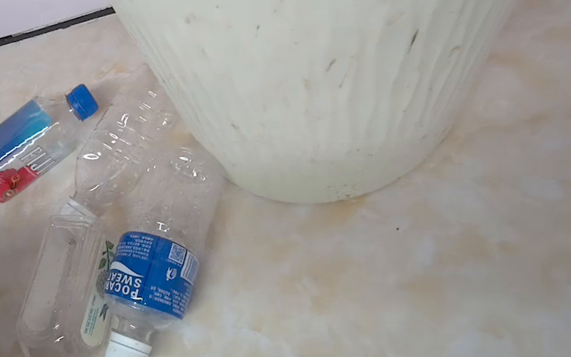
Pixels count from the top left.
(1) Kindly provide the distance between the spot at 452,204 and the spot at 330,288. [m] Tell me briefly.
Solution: Estimated: 0.100 meters.
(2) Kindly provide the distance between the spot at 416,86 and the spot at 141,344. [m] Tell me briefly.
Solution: Estimated: 0.222 meters.
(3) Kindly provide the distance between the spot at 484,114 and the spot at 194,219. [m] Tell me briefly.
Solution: Estimated: 0.230 meters.
